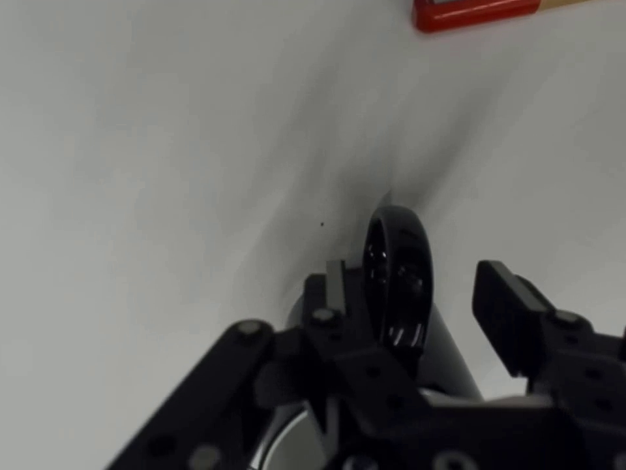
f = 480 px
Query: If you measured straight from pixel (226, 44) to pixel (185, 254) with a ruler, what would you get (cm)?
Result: Roughly 9.9 centimeters
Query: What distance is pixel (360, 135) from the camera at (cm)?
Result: Roughly 21.4 centimeters
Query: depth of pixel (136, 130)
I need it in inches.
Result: Roughly 8.6 inches
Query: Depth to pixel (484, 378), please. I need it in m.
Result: Roughly 0.243 meters
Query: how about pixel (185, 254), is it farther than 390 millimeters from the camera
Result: No
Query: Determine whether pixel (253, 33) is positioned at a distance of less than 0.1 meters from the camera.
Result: No
